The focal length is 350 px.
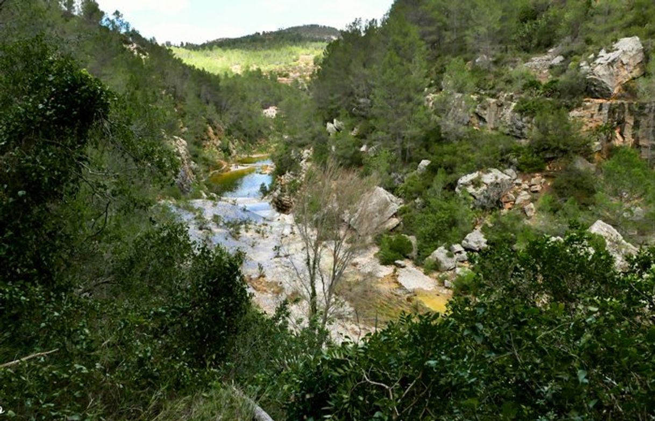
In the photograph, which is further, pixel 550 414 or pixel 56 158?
pixel 56 158

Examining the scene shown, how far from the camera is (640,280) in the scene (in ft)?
11.3

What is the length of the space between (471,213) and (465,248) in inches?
94.0

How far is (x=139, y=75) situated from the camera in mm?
37438

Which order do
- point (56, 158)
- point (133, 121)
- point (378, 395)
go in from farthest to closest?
1. point (133, 121)
2. point (56, 158)
3. point (378, 395)

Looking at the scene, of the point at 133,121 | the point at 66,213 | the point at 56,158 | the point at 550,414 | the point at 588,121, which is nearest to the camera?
the point at 550,414

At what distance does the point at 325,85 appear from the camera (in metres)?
38.7

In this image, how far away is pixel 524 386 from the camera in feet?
7.76

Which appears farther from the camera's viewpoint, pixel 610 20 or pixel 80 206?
pixel 610 20

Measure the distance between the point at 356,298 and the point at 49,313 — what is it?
12148mm

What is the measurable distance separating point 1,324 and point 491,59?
38.0 metres

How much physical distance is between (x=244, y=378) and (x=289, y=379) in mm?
1820

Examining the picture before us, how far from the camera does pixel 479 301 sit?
3178mm

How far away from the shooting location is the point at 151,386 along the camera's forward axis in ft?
12.0

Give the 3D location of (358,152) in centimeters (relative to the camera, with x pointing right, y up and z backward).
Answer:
(255, 478, -2914)

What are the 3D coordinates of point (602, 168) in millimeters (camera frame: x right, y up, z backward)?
(13313, 2030, -17125)

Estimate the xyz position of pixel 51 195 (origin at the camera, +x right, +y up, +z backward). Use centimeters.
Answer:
(-330, 18, -423)

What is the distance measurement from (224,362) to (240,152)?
63525 millimetres

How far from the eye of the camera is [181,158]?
98.2 ft

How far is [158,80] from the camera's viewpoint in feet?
150

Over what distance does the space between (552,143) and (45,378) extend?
2505cm

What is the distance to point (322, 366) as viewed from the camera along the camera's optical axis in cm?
286

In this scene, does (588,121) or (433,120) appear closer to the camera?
(588,121)
